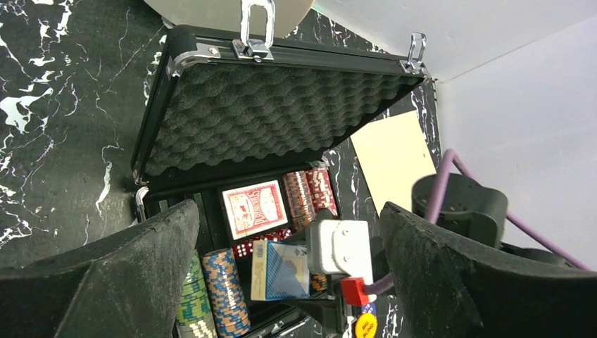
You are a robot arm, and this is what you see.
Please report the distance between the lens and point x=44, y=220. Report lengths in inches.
Approx. 12.1 in

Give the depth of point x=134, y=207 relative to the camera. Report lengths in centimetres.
Approx. 35.8 cm

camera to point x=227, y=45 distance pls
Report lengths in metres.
Approx. 0.196 m

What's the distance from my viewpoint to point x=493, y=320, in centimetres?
Approx. 6.5 cm

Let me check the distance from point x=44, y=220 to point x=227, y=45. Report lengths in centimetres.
Approx. 27.3 cm

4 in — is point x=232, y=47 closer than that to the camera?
Nope

